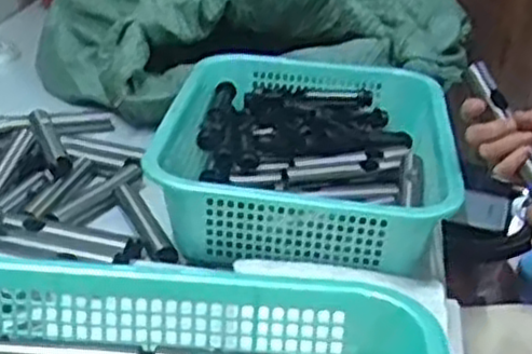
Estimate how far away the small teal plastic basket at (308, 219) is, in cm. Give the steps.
Opposite edges: (142, 161), (464, 181)
Physical size ≈ 35.6 cm
Apparent size = √((464 - 142)² + (181 - 161)²) = 323 px
Focal length ≈ 810 px
Depth = focal length · physical size / apparent size = 810 · 35.6 / 323 = 89.3 cm
